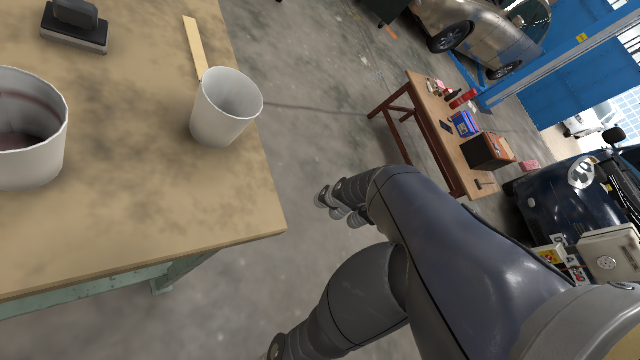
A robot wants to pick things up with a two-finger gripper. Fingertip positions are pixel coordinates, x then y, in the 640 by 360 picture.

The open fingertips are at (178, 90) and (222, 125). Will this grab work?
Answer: No

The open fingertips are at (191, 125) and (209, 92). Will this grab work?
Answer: Yes

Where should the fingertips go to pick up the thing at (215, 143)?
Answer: [[188, 103], [249, 133]]

